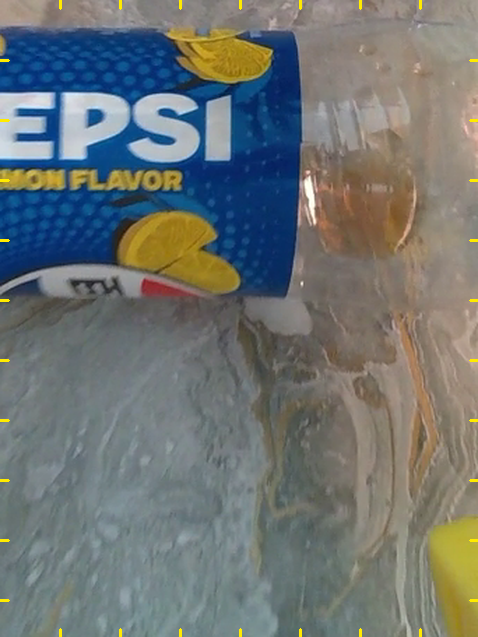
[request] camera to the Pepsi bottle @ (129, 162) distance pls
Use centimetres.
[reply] 9.1
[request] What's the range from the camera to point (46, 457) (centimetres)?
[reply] 14.2
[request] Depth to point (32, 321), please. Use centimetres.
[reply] 14.6
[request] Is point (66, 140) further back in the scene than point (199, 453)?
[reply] no
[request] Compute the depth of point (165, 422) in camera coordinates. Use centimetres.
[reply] 14.4
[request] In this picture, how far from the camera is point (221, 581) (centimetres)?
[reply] 14.0
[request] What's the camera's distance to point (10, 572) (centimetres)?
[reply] 13.9
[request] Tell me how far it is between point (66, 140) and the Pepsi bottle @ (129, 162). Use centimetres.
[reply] 1.1
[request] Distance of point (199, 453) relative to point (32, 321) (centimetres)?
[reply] 5.5
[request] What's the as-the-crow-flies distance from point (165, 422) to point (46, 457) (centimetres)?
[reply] 3.1
